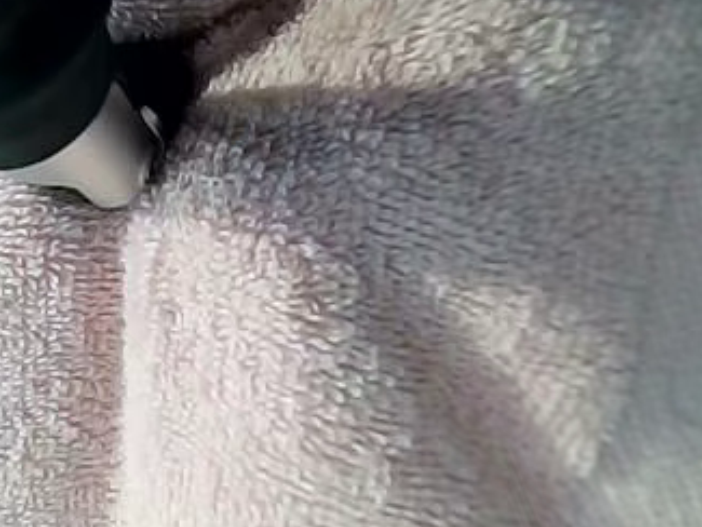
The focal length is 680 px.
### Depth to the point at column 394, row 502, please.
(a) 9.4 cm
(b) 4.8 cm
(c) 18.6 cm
(a)

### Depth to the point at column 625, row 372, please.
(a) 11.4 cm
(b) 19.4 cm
(a)

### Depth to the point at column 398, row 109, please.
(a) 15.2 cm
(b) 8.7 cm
(b)

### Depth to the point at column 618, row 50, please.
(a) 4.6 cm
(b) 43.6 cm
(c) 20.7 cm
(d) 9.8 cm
(d)

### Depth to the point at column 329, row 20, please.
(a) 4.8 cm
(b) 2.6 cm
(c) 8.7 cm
(c)

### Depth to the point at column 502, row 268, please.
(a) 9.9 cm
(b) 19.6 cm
(a)

